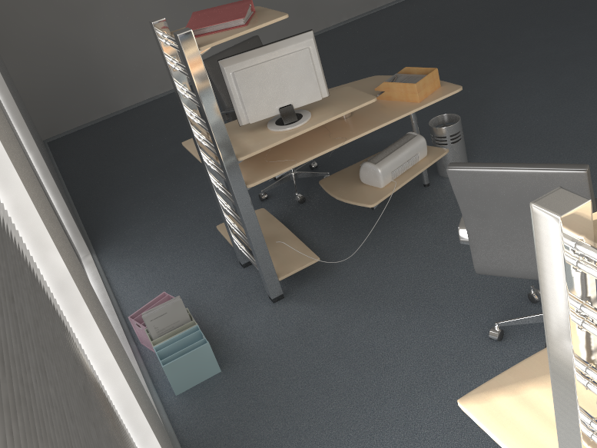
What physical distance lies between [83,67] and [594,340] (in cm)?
693

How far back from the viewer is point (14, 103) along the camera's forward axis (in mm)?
4259

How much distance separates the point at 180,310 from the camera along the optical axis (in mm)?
3562

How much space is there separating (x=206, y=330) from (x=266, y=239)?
2.28 feet

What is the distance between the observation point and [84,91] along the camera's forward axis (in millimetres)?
7406

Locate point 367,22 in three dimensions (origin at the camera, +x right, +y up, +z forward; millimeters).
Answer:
(839, 2445, 8171)

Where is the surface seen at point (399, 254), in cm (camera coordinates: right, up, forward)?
(58, -18, 390)

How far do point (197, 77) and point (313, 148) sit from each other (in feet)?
2.58

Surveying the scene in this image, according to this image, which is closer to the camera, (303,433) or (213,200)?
(303,433)

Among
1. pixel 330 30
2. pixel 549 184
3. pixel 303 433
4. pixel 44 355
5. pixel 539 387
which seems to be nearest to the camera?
pixel 44 355

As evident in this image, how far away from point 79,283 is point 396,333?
69.1 inches

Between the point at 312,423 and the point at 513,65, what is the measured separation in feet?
13.2

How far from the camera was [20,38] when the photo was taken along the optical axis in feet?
22.8

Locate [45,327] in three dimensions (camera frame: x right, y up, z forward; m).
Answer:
(-0.52, -0.21, 1.42)

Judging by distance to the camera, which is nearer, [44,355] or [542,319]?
[44,355]

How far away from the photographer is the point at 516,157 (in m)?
4.49

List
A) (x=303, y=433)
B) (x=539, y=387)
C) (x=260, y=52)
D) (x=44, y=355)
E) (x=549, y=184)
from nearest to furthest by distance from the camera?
(x=44, y=355) → (x=539, y=387) → (x=549, y=184) → (x=303, y=433) → (x=260, y=52)

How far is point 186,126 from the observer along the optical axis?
264 inches

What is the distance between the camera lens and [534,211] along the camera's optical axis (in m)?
1.18

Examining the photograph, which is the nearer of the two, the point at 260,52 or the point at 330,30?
the point at 260,52

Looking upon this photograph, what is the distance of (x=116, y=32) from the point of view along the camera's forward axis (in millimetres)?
7320

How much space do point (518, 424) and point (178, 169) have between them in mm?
4434

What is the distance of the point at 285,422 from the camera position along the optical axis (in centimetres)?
306
